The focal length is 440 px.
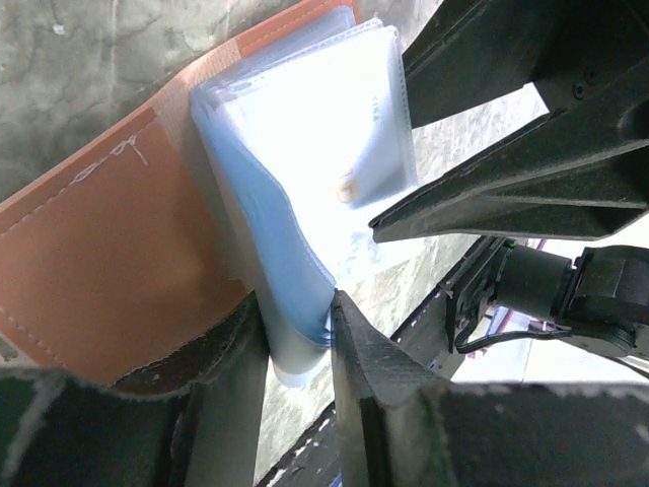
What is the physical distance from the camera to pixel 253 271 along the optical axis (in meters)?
0.138

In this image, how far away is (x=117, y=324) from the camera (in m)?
0.127

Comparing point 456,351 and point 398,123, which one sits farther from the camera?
point 456,351

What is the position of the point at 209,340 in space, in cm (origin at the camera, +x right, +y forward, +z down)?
(-2.5, 9.6, 2.1)

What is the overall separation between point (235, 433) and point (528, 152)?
9.5 centimetres

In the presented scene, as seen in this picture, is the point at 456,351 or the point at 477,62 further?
the point at 456,351

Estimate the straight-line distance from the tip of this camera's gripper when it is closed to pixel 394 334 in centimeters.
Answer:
17.5

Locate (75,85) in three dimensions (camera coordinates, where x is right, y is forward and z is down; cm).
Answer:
(-6.1, 10.5, -3.8)

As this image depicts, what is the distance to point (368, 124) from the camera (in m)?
0.140

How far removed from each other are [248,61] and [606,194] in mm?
114

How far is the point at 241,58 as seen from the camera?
13.8cm

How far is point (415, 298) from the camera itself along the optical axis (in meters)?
0.311

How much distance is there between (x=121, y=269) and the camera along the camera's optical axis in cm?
12.4

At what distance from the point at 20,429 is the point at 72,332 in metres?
0.098

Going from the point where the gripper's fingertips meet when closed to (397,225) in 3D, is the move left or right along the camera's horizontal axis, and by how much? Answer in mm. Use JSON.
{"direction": "right", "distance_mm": 31}

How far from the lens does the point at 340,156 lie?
144 mm

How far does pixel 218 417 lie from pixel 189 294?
79mm

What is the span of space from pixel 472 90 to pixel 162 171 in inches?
4.27

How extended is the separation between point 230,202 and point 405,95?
2.53 inches

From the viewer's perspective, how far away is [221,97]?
0.122 metres

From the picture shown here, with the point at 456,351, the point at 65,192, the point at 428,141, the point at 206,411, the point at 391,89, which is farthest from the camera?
the point at 456,351

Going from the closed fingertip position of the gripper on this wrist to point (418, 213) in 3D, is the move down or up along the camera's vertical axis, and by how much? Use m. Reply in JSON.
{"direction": "up", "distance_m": 0.027}

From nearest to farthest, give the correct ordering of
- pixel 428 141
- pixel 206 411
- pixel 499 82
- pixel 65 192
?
pixel 206 411 → pixel 65 192 → pixel 499 82 → pixel 428 141

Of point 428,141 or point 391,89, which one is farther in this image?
point 428,141

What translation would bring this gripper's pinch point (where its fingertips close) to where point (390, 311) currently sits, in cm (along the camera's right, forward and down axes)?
(5.1, 13.5, 2.6)

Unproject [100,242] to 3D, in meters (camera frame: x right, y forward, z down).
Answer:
(-0.061, 0.117, 0.000)

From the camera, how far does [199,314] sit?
15.2cm
